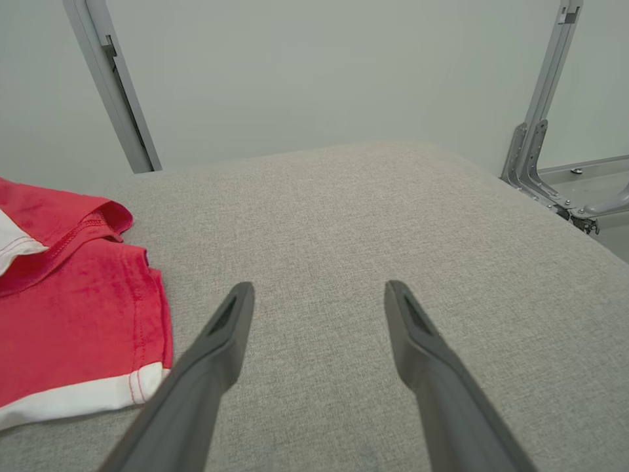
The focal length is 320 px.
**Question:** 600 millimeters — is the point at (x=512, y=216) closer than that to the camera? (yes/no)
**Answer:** yes

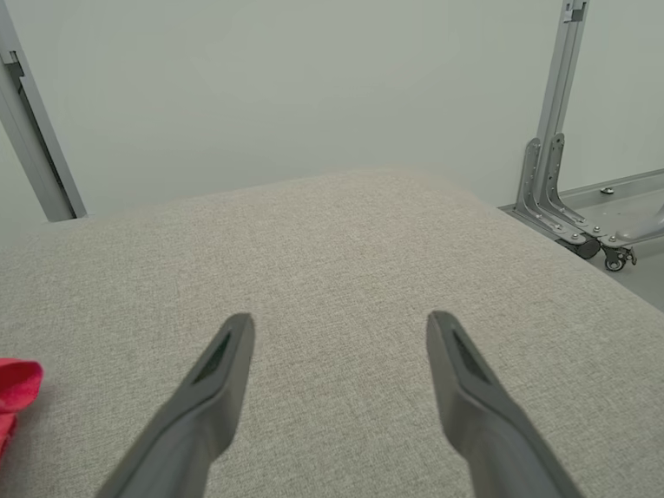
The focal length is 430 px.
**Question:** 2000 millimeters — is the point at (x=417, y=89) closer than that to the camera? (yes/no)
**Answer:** yes

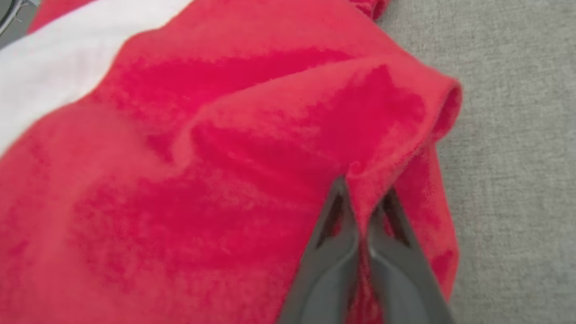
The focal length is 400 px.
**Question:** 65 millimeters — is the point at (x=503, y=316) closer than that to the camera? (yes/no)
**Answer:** no

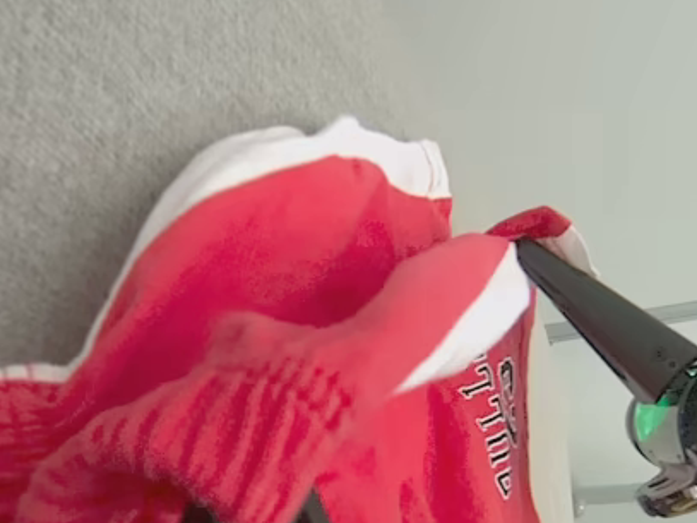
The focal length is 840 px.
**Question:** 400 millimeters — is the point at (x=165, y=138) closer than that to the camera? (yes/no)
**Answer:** yes

